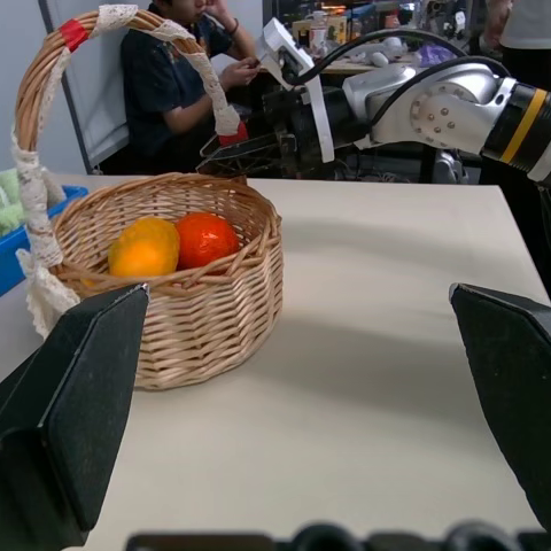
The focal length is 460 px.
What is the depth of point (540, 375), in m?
0.07
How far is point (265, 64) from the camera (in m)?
0.36
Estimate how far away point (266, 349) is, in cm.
38.5
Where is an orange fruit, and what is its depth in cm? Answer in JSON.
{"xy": [209, 238], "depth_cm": 40.0}
